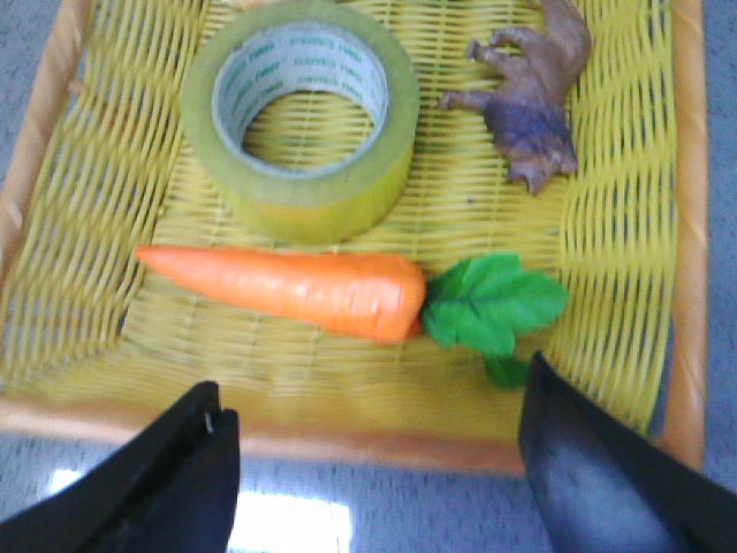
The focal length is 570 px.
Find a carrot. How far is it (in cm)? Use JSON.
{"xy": [354, 294], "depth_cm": 24.8}
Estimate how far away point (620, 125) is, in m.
0.278
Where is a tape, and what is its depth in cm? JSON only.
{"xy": [282, 48], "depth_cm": 28.7}
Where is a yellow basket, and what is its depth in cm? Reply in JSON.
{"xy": [106, 340], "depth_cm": 26.9}
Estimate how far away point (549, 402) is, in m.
0.098
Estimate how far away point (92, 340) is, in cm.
26.3
